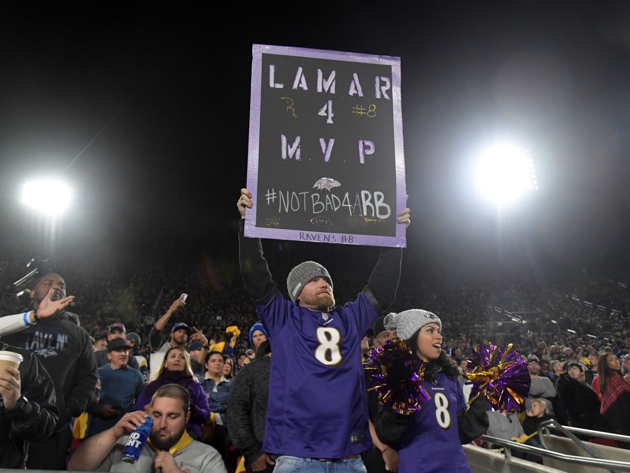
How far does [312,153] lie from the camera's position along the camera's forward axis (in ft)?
8.09

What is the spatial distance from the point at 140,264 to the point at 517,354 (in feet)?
62.5

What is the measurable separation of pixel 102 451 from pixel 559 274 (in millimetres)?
24424

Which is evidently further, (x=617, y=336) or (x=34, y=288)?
(x=617, y=336)

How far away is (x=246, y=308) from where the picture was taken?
17.5 m

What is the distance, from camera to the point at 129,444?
207cm

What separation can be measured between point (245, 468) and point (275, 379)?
1.72 metres

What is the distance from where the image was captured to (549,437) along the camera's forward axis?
5.16m

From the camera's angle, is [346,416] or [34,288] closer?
[346,416]

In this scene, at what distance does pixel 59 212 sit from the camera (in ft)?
51.7

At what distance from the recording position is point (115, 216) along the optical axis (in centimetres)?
1891

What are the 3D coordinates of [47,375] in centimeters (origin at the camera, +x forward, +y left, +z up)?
(248, 155, -80)

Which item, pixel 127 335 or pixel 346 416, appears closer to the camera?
pixel 346 416

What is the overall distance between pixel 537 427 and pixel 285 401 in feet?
15.1

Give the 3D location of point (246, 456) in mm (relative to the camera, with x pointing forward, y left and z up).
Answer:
(2494, 397, -1277)

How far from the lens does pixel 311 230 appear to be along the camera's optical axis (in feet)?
7.52

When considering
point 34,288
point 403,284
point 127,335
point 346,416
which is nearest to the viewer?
point 346,416

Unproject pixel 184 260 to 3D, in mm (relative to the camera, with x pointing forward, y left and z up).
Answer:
(21216, 6432, -1182)

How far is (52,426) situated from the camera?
2292mm

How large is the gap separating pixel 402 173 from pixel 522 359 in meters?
1.24

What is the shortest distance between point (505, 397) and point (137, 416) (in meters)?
1.93

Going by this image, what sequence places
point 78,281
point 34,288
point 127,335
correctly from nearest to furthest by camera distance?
point 34,288 < point 127,335 < point 78,281

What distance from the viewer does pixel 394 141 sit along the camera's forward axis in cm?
256
